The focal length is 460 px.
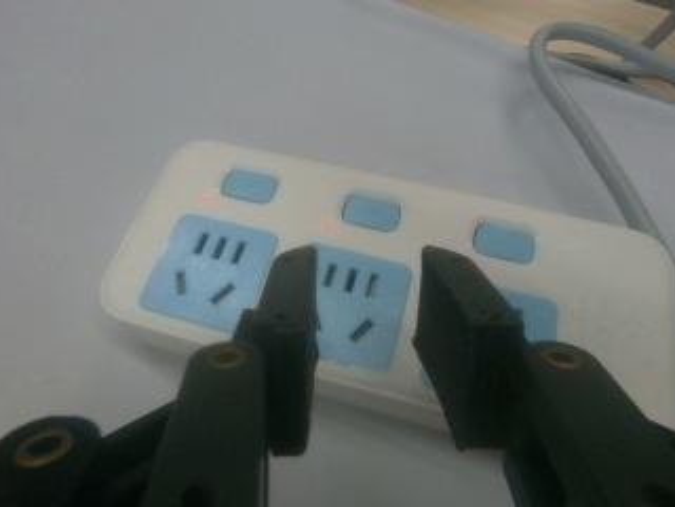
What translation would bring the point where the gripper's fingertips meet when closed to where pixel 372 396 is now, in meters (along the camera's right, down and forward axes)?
(0.003, 0.032, 0.012)

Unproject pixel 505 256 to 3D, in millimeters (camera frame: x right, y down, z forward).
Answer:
(51, 1, 140)

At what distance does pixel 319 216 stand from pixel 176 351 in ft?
0.206

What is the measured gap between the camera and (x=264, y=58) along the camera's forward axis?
22.6cm

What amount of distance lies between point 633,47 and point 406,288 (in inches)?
6.40

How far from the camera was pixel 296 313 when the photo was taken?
7.5 centimetres

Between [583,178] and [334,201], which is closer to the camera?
[334,201]

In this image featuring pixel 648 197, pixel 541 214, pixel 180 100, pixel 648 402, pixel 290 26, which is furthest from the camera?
pixel 290 26

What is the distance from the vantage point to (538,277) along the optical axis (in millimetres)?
136

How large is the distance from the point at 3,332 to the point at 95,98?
11.6cm

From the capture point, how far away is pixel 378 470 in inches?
5.50

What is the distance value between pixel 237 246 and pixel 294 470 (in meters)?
0.071

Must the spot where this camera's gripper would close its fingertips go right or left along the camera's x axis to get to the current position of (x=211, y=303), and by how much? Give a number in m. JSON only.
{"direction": "left", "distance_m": 0.043}

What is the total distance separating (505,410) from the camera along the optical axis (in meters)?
0.074

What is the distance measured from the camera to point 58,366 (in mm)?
156

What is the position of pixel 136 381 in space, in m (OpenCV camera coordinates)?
(-0.068, 0.043, 0.153)

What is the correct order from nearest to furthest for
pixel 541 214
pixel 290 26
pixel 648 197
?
pixel 541 214, pixel 648 197, pixel 290 26

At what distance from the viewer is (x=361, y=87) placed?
8.50 inches

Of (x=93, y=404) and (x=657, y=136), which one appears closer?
(x=93, y=404)

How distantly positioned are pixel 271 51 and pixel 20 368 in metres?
0.176

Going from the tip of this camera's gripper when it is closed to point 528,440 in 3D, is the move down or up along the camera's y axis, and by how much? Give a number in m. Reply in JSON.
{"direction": "down", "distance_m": 0.020}

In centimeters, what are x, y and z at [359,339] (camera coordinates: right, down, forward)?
(0.6, 2.4, 12.8)

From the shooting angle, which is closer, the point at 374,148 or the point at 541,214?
the point at 541,214

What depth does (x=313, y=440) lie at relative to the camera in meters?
0.144

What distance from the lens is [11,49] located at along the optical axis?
0.233 m

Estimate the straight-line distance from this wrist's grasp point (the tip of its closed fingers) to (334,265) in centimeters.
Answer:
2.8

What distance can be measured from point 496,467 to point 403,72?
0.172m
